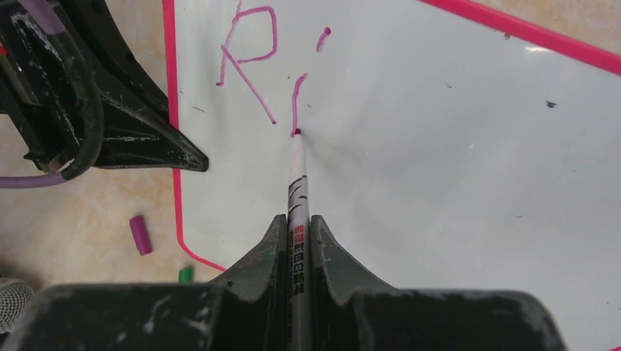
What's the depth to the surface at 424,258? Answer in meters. 0.221m
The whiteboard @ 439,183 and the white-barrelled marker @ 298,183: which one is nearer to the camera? The white-barrelled marker
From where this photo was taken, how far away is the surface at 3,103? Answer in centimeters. 17.4cm
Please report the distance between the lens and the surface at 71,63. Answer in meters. 0.122m
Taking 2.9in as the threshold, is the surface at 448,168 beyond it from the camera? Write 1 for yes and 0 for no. 1
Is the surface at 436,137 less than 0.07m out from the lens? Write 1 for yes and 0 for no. 0
